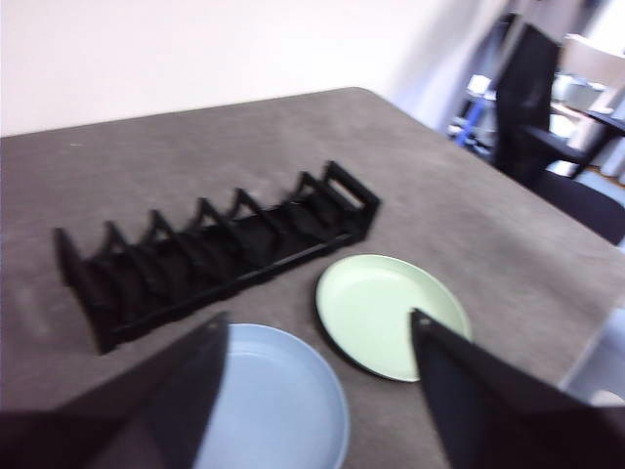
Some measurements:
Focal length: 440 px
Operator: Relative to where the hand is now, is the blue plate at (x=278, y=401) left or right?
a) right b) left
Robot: b) left
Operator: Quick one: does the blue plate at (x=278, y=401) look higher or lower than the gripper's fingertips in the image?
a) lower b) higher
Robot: a) lower
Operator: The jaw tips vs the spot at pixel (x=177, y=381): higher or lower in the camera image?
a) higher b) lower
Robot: a) higher
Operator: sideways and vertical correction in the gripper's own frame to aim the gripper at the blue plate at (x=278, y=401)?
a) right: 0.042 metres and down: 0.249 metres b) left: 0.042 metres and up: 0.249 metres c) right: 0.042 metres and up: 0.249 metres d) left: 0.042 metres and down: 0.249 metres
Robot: d) left: 0.042 metres and down: 0.249 metres
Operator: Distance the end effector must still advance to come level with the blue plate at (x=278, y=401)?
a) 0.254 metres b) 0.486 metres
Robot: a) 0.254 metres
